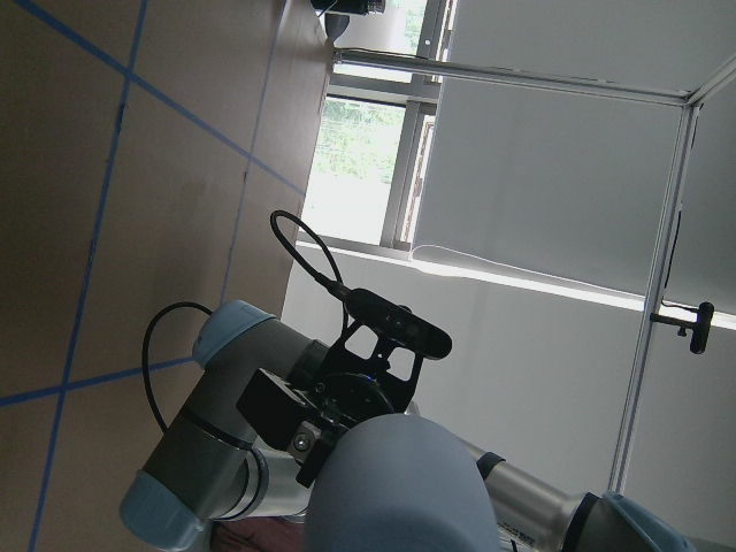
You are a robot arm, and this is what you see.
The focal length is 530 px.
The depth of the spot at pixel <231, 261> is 106.1 centimeters.
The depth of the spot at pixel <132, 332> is 77.9 centimeters.
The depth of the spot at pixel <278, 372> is 49.2 centimeters.
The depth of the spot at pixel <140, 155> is 71.3 centimeters.
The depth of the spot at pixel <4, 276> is 53.6 centimeters.
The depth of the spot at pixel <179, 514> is 44.3 centimeters.
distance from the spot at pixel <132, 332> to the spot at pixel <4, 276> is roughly 25.7 centimeters
